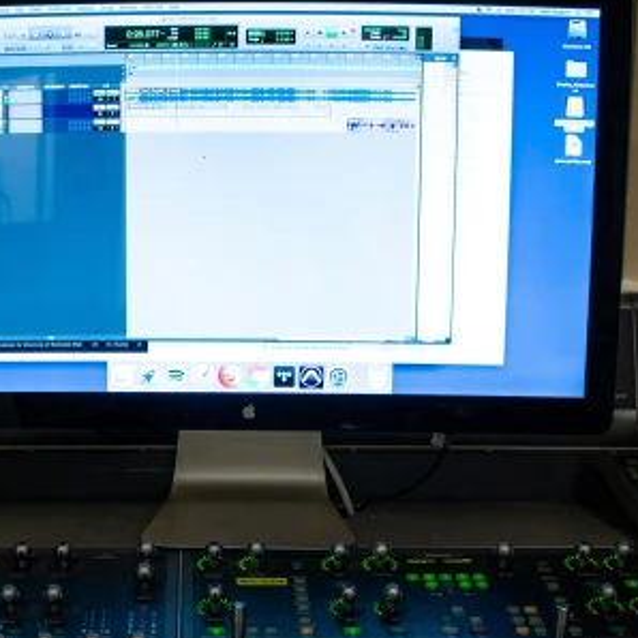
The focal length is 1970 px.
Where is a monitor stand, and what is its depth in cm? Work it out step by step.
Location: (249, 493)
Opposite edges: (170, 493), (326, 493)
Span in the image = 326 - 170 = 156 px
Physical span ≈ 13.5 cm
Distance from the camera = focal length × physical span / span in the image = 1970 × 13.5 / 156 = 170.5 cm
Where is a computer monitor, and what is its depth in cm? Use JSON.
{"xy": [253, 198], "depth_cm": 159.0}
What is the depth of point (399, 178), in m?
1.58
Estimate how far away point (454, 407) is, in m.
1.62
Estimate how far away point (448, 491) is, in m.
1.83
